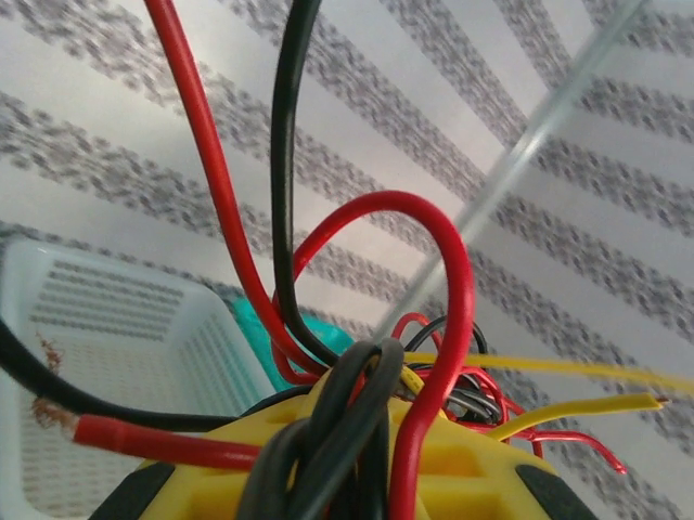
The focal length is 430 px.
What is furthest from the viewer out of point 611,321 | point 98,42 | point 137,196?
point 611,321

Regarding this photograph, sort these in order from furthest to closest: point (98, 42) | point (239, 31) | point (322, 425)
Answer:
point (239, 31) → point (98, 42) → point (322, 425)

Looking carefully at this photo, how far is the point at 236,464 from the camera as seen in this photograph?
66mm

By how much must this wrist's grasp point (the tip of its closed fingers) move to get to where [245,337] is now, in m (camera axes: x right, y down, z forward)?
(-0.136, 0.072, 0.517)

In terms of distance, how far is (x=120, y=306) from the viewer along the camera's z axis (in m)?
0.550

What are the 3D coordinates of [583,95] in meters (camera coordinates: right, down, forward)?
(0.476, -0.327, 0.823)

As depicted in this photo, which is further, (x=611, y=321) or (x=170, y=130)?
(x=611, y=321)

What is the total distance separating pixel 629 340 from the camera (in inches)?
26.51

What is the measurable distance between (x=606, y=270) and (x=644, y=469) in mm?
309

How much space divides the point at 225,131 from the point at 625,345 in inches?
27.14

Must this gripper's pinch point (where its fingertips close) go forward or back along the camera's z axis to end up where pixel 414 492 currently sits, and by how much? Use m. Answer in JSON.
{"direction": "back", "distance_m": 0.036}

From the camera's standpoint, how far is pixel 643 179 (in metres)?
0.719

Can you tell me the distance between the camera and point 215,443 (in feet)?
0.222

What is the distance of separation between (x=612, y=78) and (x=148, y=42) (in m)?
0.805

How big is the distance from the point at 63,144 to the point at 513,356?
763mm

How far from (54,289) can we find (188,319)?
0.169m

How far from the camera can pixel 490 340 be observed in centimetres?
82.3

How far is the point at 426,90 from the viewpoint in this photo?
2.265 ft

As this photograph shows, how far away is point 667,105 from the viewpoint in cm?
72.4

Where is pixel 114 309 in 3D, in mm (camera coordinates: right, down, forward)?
(-291, 59, 547)

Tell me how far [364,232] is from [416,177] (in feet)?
0.456

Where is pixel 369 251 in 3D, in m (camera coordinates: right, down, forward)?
(0.056, -0.022, 0.821)

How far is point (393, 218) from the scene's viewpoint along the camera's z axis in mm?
807

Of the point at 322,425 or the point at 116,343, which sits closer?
the point at 322,425

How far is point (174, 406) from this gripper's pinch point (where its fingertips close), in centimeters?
49.6

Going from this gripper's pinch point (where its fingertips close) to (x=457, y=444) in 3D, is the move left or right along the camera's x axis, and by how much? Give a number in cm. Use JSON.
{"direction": "right", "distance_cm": 1.9}

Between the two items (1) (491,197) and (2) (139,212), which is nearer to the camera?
(2) (139,212)
